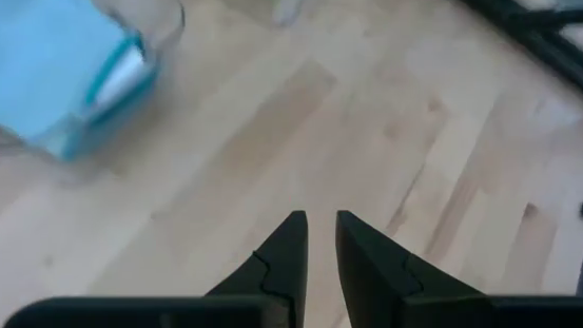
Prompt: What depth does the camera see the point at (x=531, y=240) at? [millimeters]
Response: about 406 mm

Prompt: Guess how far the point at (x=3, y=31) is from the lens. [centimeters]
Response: about 28.1 cm

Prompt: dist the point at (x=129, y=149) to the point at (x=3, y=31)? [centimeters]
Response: about 13.4 cm

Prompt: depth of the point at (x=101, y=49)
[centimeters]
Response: about 26.2 cm

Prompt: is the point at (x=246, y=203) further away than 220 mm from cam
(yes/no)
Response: yes

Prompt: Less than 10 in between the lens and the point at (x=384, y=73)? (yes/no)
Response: no

